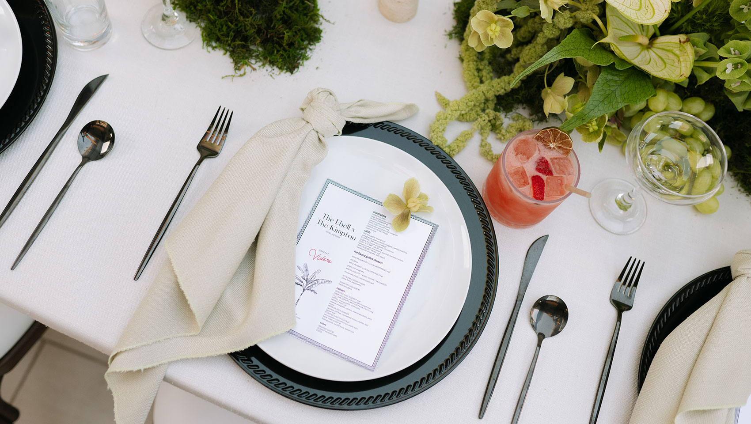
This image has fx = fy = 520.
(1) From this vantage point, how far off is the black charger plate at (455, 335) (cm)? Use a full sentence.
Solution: From the viewpoint of this photo, the black charger plate at (455, 335) is 56.7 cm away.
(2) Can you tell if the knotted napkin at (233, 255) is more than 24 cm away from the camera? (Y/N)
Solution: Y
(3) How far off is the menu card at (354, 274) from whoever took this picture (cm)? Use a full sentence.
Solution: The distance between the camera and the menu card at (354, 274) comes out to 58.1 cm.
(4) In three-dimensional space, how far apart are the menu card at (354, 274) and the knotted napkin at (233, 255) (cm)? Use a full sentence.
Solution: The vector from the menu card at (354, 274) to the knotted napkin at (233, 255) has a length of 13.4 cm.
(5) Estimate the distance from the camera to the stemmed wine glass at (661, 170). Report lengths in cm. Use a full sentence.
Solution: The depth at the stemmed wine glass at (661, 170) is 61.4 cm.
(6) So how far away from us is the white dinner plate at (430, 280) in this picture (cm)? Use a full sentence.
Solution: The depth at the white dinner plate at (430, 280) is 58.7 cm.
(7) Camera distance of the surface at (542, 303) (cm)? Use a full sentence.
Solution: The distance between the camera and the surface at (542, 303) comes out to 60.7 cm.
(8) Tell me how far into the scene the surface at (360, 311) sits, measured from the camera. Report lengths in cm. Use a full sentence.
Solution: From where the picture was taken, the surface at (360, 311) is about 56.6 cm away.
